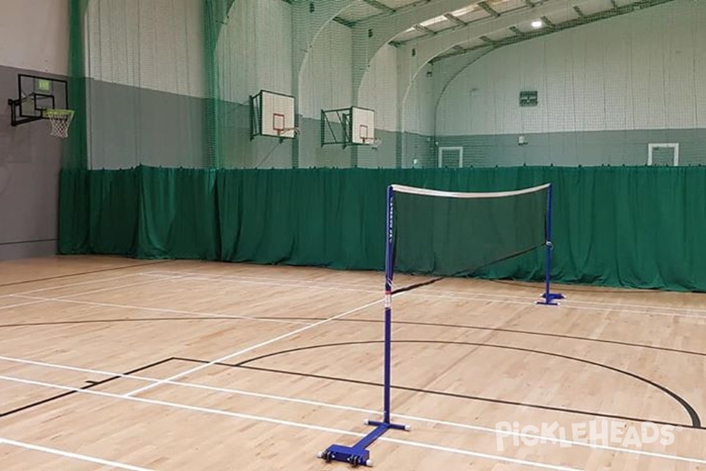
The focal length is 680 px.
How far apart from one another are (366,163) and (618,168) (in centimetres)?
1175

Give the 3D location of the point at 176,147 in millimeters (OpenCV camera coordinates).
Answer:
(-4327, -2160, 16688)

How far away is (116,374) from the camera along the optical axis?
5.43 meters

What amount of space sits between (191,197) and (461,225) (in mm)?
5951

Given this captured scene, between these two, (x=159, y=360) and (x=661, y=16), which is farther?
(x=661, y=16)

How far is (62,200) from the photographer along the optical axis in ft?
48.6

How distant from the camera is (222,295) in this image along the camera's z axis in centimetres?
961

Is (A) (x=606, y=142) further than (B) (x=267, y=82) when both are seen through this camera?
Yes

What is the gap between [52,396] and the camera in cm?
484

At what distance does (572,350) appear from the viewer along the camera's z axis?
6.29m

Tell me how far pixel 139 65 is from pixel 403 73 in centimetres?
883

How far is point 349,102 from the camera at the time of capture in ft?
66.4

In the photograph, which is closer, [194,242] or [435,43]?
[194,242]

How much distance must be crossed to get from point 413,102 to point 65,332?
1706 cm

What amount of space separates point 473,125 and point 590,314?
16141mm

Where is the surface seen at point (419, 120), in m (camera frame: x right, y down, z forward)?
(2.24, -3.86, 22.81)

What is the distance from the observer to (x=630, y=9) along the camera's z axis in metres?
20.0

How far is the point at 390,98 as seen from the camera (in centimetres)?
2153

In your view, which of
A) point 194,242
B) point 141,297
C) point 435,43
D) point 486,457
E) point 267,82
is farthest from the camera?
point 435,43

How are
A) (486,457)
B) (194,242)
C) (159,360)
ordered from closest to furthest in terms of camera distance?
1. (486,457)
2. (159,360)
3. (194,242)

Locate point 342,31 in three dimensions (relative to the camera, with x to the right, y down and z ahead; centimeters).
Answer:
(-30, -587, 1958)

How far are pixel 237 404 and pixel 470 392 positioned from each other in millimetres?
1674

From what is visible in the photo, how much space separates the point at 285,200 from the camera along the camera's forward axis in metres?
13.4
